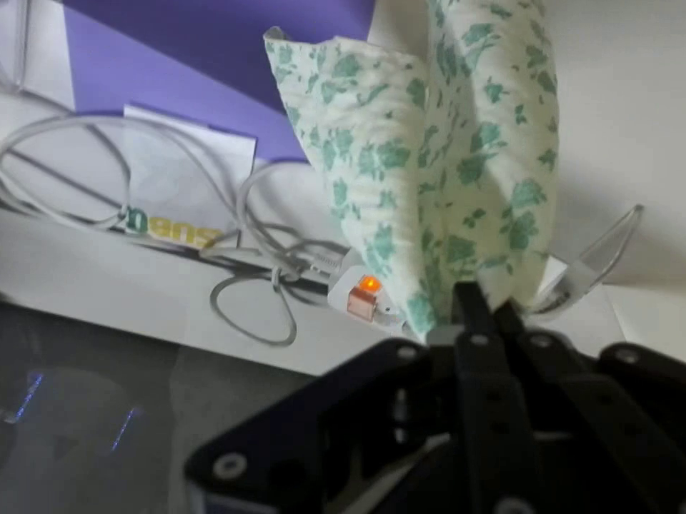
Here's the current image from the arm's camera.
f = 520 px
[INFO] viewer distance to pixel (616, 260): 59 centimeters
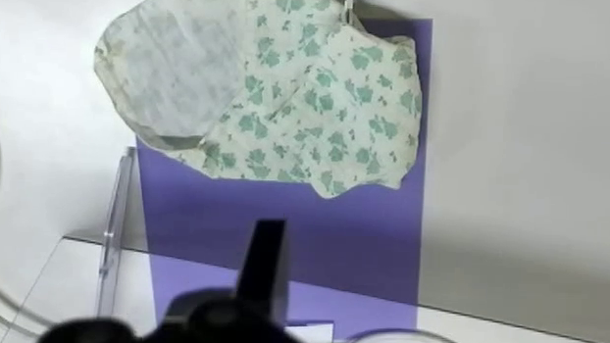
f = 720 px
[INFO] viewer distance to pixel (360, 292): 71 centimeters
